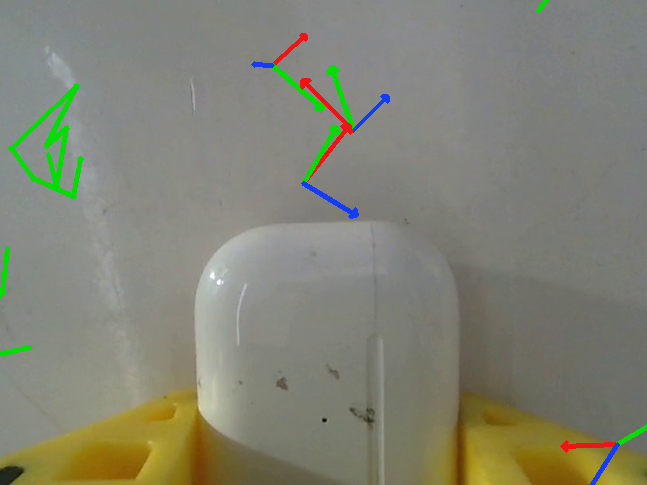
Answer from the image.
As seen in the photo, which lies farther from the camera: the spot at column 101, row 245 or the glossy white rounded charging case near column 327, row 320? The farther one is the spot at column 101, row 245.
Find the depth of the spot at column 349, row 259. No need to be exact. Its depth is about 8 cm.
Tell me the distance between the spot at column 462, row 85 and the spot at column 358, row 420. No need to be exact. ~6 cm
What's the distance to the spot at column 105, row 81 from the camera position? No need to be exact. Its depth is about 9 cm.
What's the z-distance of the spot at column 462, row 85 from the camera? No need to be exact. The spot at column 462, row 85 sits about 9 cm away.
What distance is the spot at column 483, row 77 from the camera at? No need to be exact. About 9 cm from the camera.
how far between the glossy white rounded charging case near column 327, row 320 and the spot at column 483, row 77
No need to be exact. It's about 6 cm.
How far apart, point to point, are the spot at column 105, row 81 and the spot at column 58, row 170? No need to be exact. It's about 2 cm.
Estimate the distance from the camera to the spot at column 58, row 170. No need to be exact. Close to 9 cm.
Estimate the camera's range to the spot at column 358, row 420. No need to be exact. It's about 7 cm away.
